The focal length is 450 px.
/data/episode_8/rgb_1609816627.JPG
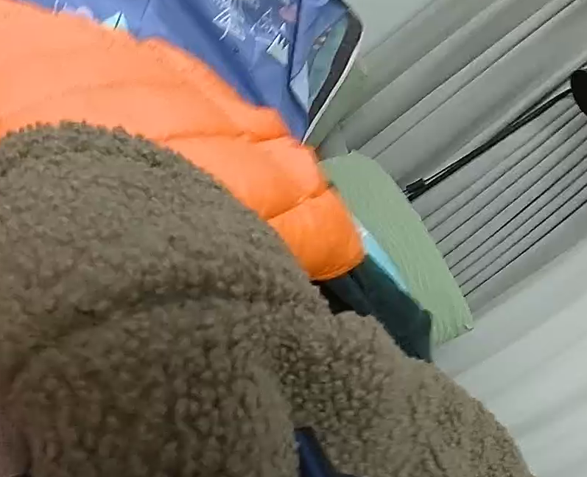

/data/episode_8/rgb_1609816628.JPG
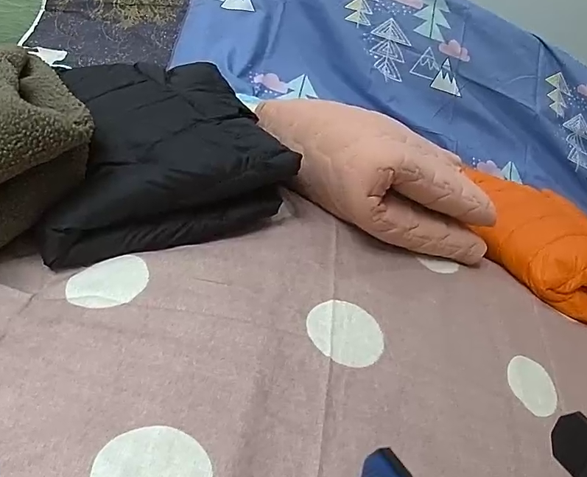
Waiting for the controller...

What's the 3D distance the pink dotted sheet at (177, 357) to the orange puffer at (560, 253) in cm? 47.6 centimetres.
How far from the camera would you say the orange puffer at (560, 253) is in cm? 50.3 centimetres.
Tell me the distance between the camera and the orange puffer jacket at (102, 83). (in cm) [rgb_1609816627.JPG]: 20.2 centimetres.
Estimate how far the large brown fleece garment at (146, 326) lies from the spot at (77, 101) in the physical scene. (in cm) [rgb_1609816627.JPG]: 14.2 centimetres.
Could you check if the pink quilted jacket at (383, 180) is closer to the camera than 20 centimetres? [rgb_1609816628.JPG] No.
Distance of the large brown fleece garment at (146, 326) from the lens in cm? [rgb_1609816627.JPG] 7.9 centimetres.
